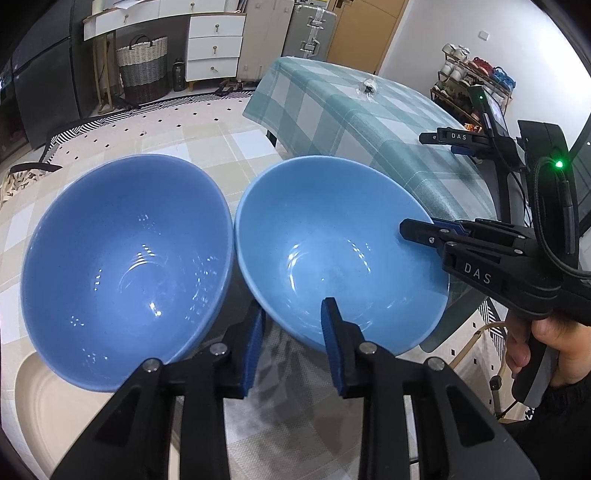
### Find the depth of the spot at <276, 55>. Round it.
1.20 meters

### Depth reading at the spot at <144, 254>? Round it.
0.17 meters

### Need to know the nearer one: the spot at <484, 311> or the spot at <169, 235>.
the spot at <169, 235>

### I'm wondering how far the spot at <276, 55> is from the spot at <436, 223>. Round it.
1.65 meters

